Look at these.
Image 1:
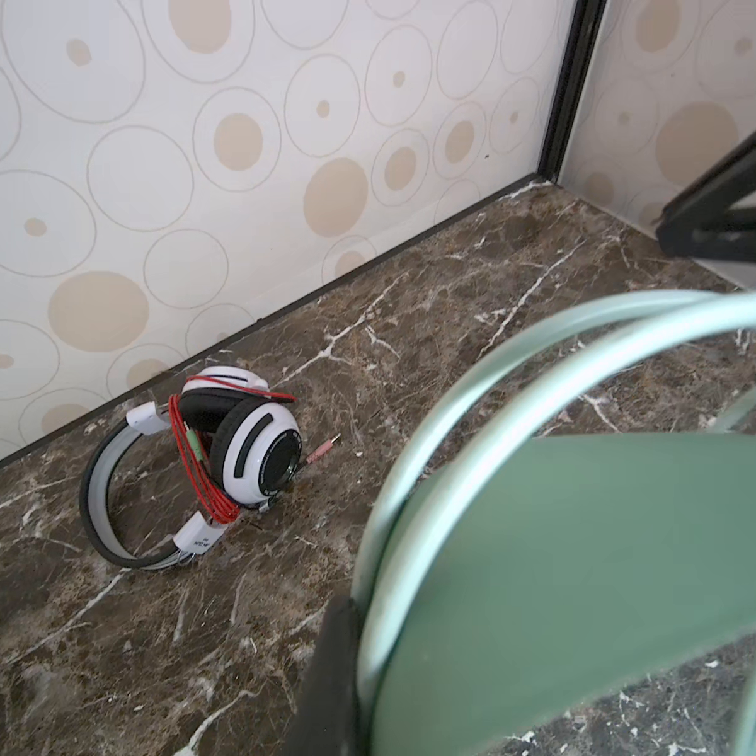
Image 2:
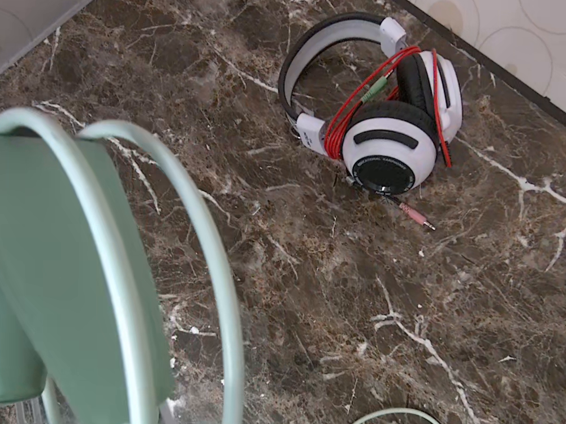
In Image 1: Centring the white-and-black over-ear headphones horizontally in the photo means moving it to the right.
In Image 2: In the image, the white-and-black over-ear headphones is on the right.
